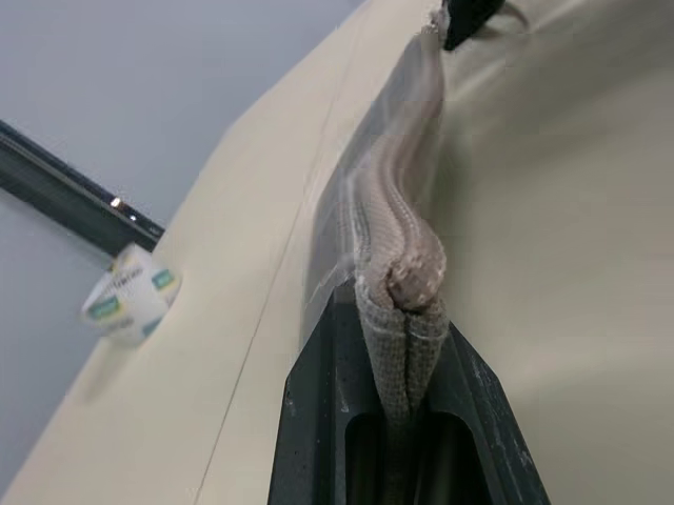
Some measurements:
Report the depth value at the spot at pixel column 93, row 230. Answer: 0.868 m
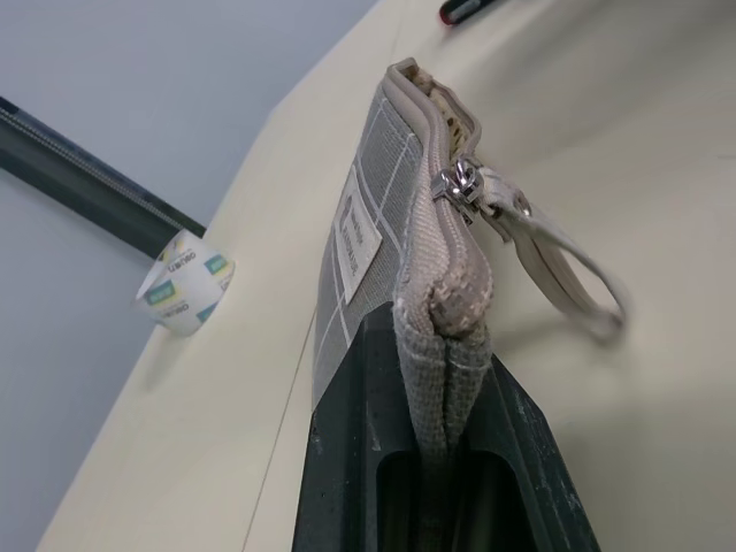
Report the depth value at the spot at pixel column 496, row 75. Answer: 0.264 m
